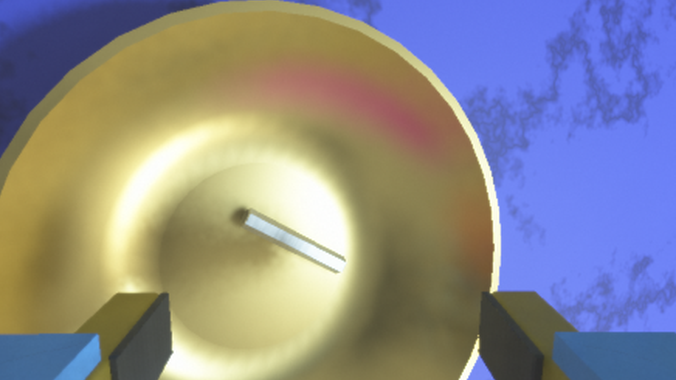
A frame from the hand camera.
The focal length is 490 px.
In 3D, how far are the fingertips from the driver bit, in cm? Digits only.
4.8
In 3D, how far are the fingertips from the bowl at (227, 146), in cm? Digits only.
7.1
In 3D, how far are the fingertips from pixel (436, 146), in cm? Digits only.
7.8
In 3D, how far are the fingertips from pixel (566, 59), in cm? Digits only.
17.8
